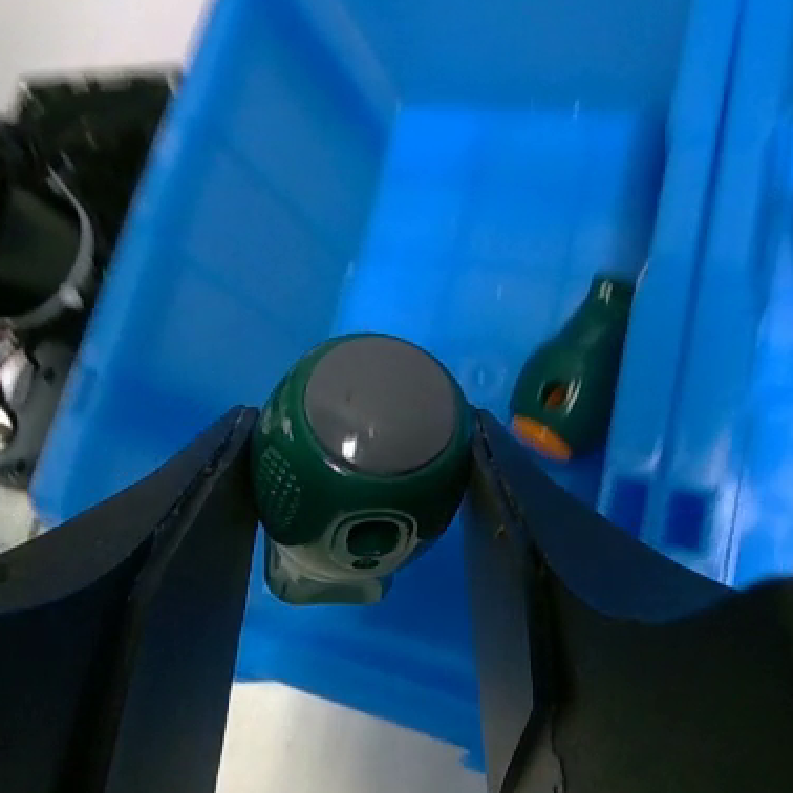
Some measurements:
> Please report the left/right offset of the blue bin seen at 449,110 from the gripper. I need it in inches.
Best guess: 1.0 inches right.
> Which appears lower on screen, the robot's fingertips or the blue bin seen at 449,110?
The robot's fingertips are lower in the photo.
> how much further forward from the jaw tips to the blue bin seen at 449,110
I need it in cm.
19.9 centimeters more.
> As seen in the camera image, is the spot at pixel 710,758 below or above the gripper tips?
The spot at pixel 710,758 appears below the gripper tips in the camera image.
